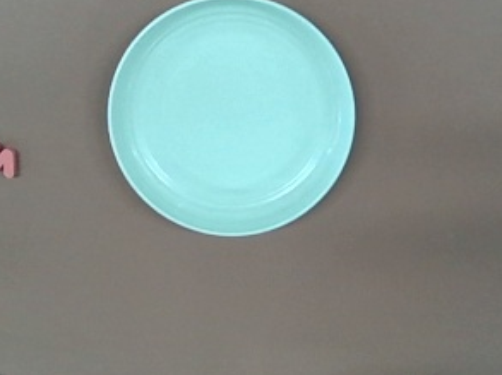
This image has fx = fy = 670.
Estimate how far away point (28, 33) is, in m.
0.545
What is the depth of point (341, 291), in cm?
60.0
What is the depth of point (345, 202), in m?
0.578
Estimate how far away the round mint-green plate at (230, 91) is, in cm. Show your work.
True size ≈ 19.8 cm
Edge pixels: (108, 115), (353, 115)
Apparent size = 353 − 108 = 245 px
Distance = focal length × true size ÷ apparent size = 670 × 19.8 ÷ 245 = 54.1 cm
